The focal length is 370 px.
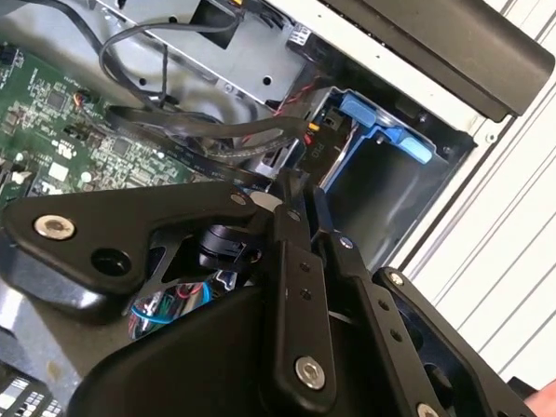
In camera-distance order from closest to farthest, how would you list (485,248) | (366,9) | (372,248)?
(366,9) → (372,248) → (485,248)

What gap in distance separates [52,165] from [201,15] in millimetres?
192

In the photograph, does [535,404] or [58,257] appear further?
[535,404]

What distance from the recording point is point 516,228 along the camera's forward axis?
1.123ft

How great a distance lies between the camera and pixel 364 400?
7.3 centimetres

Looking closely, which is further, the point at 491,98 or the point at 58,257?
the point at 491,98

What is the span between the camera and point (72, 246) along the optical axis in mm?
69

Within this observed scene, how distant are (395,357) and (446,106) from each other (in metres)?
0.117

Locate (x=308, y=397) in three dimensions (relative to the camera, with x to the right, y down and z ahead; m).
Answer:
(0.005, 0.032, 0.061)

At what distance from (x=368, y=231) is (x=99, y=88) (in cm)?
24.5

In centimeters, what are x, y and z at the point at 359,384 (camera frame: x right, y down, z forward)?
(1.7, 3.7, 7.7)

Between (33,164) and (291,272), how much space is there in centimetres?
30.6

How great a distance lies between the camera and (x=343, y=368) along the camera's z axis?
0.080m

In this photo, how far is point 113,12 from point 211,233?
176mm

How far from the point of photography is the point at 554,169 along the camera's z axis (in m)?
0.325

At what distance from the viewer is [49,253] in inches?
2.55

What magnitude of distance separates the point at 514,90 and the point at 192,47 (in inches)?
6.52

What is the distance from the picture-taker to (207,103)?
307mm

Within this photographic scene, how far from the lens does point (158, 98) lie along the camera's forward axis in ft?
0.983

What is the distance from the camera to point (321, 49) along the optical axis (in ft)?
0.554

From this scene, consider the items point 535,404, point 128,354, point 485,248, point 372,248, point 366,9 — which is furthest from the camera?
point 535,404

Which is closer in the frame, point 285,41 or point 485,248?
point 285,41

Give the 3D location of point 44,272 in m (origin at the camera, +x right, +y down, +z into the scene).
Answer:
(-0.041, 0.011, 0.064)
